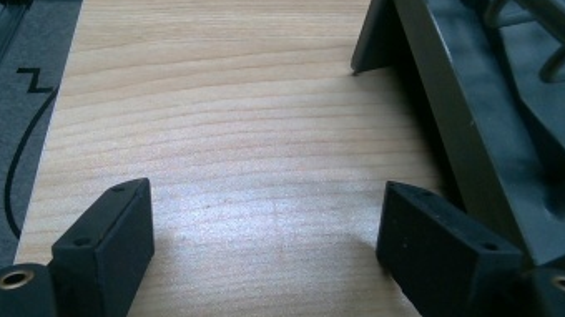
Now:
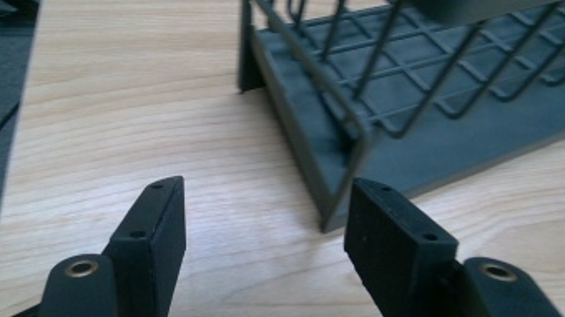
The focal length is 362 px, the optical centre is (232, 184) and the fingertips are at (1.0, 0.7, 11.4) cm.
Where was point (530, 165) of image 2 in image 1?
out of view
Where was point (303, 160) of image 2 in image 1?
[462, 176]
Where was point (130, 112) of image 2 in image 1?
[202, 92]
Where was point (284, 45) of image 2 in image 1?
[454, 2]
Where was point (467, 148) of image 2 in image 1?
out of view
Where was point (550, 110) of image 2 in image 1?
out of view
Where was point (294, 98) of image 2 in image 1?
[466, 86]
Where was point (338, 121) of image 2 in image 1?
[543, 138]
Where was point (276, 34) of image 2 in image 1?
out of view
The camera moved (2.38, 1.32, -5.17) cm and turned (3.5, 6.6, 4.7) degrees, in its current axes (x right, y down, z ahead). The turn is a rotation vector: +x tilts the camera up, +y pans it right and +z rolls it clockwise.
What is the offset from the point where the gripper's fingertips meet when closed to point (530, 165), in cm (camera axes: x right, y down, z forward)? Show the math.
In image 1: out of view, so can't triangulate
Depth ≈ 18.6 cm
Right of the camera ≈ 15.5 cm
Down from the camera ≈ -1.0 cm
From the fingertips = (right, down, depth) - fingertips = (15.5, -1.0, 18.6) - (1.0, 0.7, 11.4) = (14.5, -1.7, 7.2) cm
If I closed now, would that point be between the fingertips? no
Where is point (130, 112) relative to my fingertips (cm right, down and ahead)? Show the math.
In image 1: (202, 92)
Lens distortion: small
Corrected for the turn = (202, 92) rotated by (-3.5, -6.6, -4.7) degrees = (154, 118)
Disparity in x = 154 - 130 = 24 px
Pixels from centre = 154 - 232 = -78 px
Depth = (focal length · move right - pixels from centre · move ahead) / disparity = (362 · 2.38 - (-78) · (-5.17)) / 24 = (861.56 - 403.26) / 24 = 458.3 / 24 = 19.1 cm
Right of the camera = (x - centre x) · depth / focal length = (130 - 232) · 19.1 / 362 = -5.4 cm
Down from the camera = (y - centre y) · depth / focal length = (112 - 184) · 19.1 / 362 = -3.8 cm
From the fingertips = (right, down, depth) - fingertips = (-5.4, -3.8, 19.1) - (1.0, 0.7, 11.4) = (-6.4, -4.5, 7.7) cm
If I closed now, would that point be between the fingertips? no
